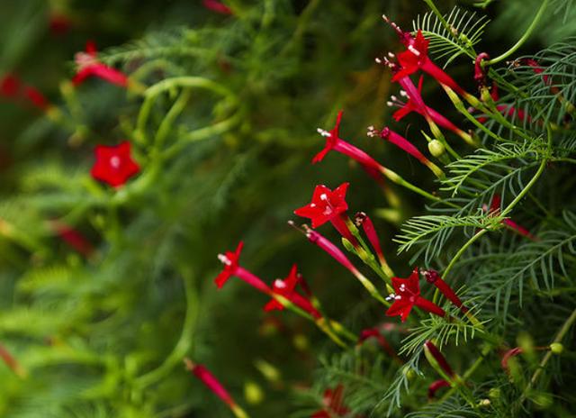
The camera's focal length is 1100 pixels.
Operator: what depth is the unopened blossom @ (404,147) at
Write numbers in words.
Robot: Thirty-nine centimetres
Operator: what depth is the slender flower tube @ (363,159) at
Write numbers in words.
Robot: Thirty-nine centimetres
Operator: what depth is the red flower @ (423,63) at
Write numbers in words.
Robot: Thirty-seven centimetres
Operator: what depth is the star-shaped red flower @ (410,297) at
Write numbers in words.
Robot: Thirty-seven centimetres
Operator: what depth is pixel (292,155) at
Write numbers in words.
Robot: Fifty-nine centimetres
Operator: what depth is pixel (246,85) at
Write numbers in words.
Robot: Fifty-six centimetres
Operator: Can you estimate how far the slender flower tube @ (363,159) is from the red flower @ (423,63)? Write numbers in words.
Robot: Four centimetres
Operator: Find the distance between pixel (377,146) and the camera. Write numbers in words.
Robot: Fifty-one centimetres
